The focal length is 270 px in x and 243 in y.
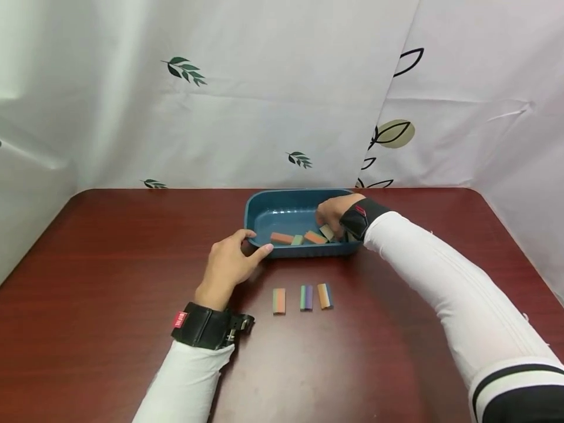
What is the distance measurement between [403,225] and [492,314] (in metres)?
0.150

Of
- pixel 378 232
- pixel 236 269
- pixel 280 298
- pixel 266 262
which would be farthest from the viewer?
pixel 266 262

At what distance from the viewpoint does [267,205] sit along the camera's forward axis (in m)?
0.602

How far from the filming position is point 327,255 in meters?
0.527

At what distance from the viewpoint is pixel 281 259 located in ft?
1.776

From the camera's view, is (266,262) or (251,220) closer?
(266,262)

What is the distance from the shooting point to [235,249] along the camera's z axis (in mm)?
436

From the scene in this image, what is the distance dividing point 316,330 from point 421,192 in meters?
0.469

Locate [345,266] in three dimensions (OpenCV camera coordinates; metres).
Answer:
(0.127, 0.122, 0.536)

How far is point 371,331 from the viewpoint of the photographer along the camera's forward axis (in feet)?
1.444

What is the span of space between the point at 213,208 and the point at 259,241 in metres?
0.221

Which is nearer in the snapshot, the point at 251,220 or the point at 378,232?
the point at 378,232

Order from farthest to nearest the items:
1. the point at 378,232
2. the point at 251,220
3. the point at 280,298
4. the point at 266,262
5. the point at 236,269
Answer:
the point at 251,220, the point at 266,262, the point at 280,298, the point at 236,269, the point at 378,232

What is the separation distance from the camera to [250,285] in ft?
1.643

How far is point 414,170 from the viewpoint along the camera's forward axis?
24.50 inches

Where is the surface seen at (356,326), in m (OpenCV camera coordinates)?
(0.125, 0.216, 0.446)

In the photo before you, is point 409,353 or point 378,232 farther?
point 409,353

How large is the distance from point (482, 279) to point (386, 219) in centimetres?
13.9

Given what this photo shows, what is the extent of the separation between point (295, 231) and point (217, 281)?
22.4 cm

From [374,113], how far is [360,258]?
32.3 centimetres

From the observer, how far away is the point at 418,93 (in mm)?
496

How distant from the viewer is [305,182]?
0.671 m

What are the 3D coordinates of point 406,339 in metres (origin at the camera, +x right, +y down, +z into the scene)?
(0.206, 0.237, 0.430)
